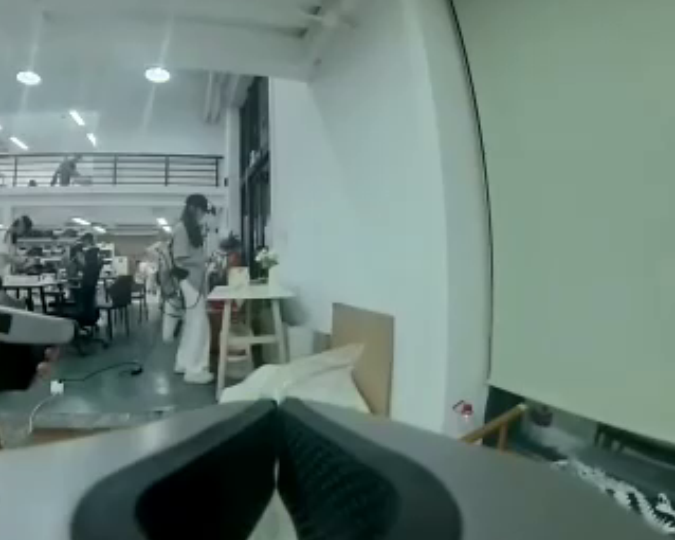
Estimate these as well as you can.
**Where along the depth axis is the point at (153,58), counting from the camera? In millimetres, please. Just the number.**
1701

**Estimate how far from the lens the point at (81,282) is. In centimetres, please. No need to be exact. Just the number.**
284

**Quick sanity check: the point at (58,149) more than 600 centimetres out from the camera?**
No.

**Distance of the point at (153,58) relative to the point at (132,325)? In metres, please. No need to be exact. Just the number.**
3.57

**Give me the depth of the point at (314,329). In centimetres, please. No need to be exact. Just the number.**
239

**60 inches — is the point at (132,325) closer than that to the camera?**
No.

